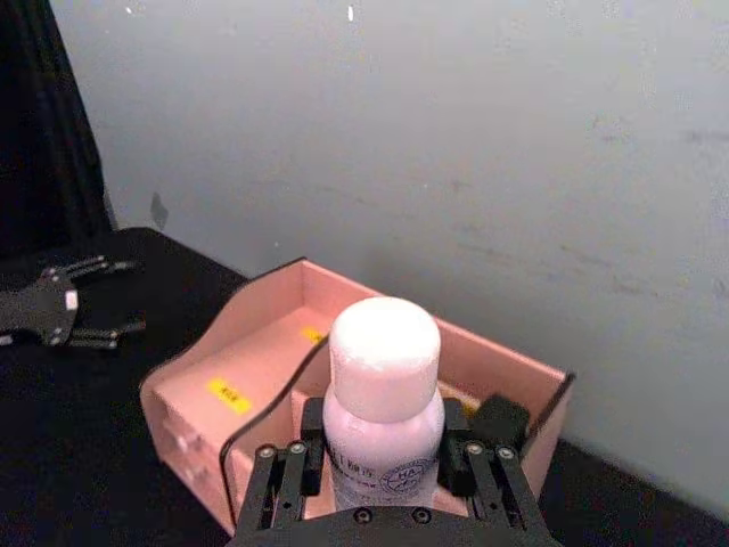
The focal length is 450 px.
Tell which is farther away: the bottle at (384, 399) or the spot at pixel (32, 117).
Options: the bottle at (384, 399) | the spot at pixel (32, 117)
the spot at pixel (32, 117)
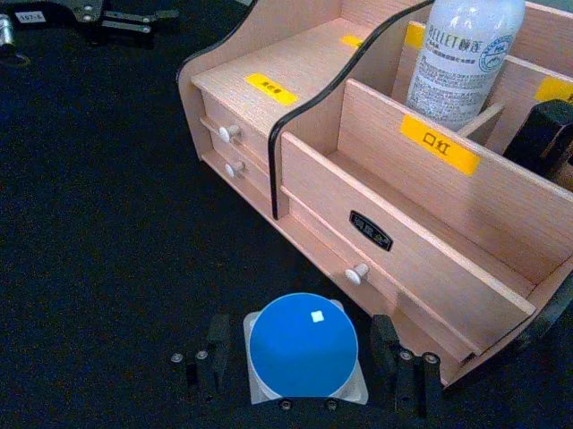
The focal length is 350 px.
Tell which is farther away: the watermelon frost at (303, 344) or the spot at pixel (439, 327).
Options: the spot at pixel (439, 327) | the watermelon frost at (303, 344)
the spot at pixel (439, 327)
